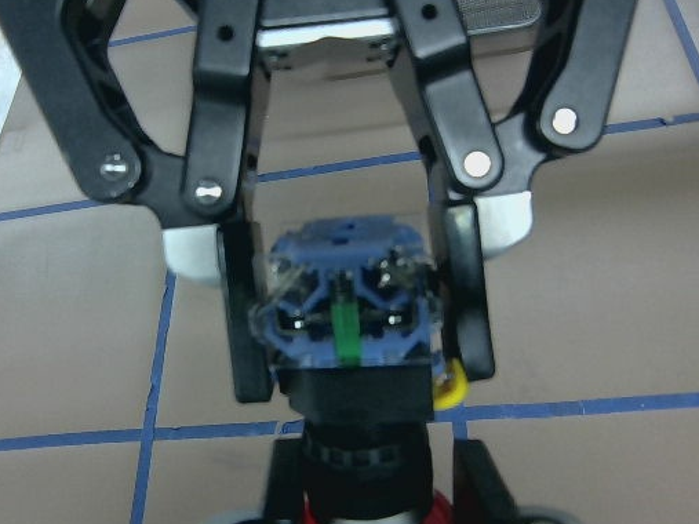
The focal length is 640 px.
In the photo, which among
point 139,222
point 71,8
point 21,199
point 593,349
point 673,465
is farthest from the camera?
point 21,199

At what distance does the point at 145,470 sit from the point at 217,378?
86 millimetres

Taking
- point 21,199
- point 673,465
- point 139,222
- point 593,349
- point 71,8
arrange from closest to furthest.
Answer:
point 71,8 → point 673,465 → point 593,349 → point 139,222 → point 21,199

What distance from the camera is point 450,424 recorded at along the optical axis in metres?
0.46

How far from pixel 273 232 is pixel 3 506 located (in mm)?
306

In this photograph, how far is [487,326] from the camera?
0.430ft

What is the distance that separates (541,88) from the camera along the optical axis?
131mm

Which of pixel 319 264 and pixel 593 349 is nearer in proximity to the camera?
pixel 319 264

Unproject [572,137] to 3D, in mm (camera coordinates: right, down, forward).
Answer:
(45, -25, 128)

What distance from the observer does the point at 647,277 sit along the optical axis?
0.48 meters

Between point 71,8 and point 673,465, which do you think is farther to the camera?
point 673,465

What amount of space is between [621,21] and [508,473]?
366 millimetres

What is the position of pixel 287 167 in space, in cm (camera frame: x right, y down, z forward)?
(-5.9, -9.0, 60.3)

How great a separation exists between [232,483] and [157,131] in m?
0.37

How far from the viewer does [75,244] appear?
60.8 centimetres

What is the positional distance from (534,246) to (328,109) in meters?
0.25

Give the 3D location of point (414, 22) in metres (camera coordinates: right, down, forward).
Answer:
(0.012, -0.046, 0.122)

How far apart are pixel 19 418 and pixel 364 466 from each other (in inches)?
19.37

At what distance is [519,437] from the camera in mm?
446

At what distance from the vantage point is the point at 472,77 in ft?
0.41

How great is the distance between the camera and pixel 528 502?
0.42 meters

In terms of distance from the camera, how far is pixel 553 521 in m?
0.12

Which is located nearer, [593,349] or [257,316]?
[257,316]
